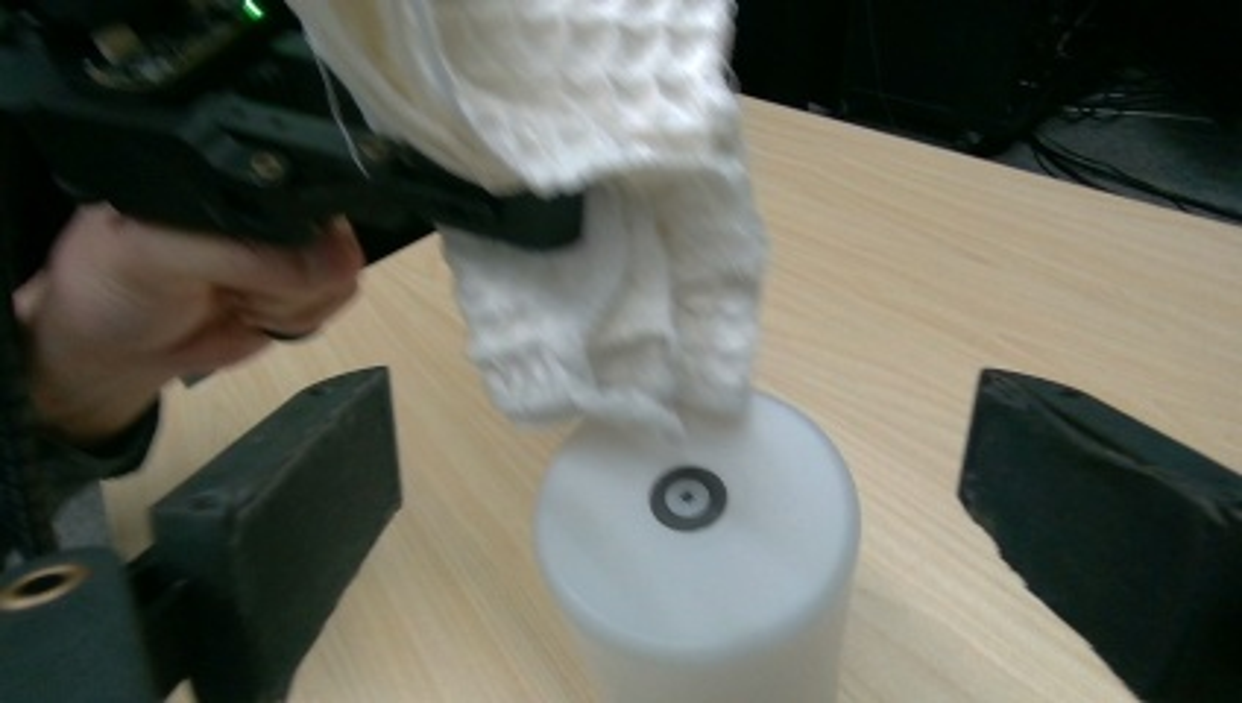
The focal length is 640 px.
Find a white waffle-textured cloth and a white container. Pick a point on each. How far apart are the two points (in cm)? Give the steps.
White waffle-textured cloth: pixel (563, 95), depth ≈ 12.5 cm
White container: pixel (695, 531), depth ≈ 14.9 cm
Difference in the image plane ≈ 9.7 cm
Depth difference = 14.9 - 12.5 = 2.4 cm
Total distance = sqrt(difference in the image plane^2 + depth difference^2) = sqrt(9.7^2 + 2.4^2) = 10.0 cm
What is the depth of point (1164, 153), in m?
1.482
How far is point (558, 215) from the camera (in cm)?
13.7
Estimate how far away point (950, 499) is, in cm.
27.5
